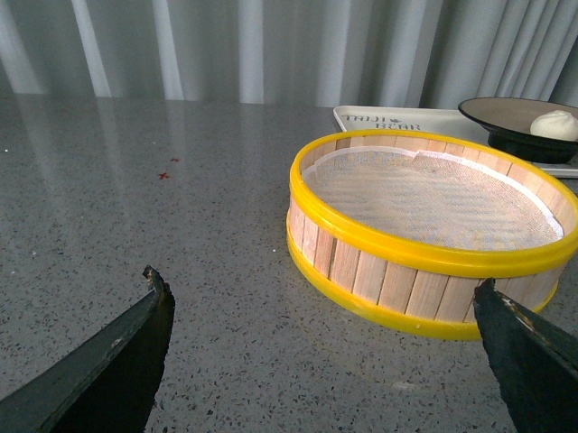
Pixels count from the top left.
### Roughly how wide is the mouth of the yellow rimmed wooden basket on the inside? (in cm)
22 cm

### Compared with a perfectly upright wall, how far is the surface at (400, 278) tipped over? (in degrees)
2 deg

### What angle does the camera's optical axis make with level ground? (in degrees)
31 deg

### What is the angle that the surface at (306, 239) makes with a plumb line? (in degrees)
2 deg

